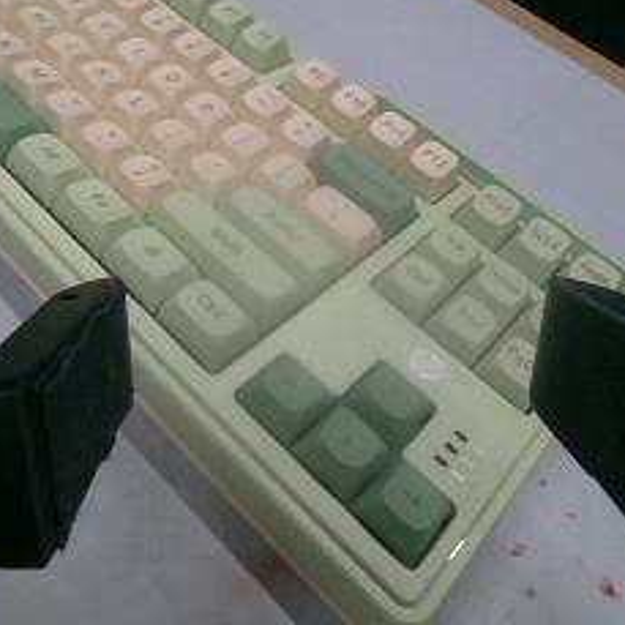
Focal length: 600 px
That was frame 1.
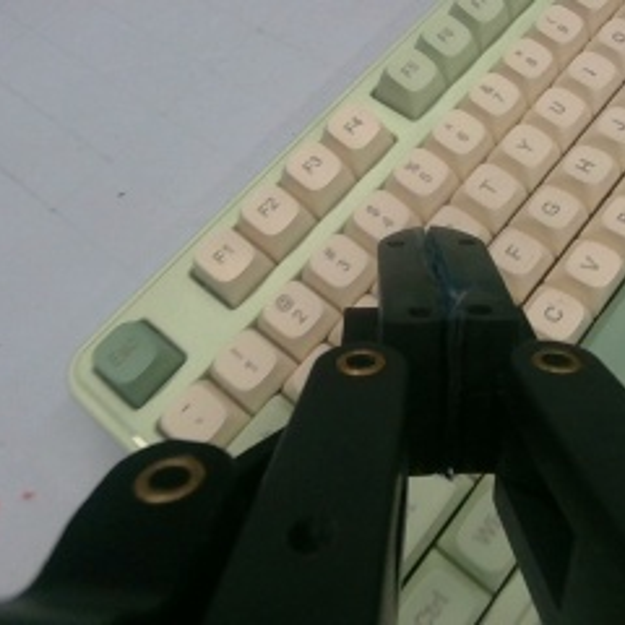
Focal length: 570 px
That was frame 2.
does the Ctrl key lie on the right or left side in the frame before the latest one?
left

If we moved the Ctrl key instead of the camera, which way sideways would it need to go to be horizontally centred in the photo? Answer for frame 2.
right

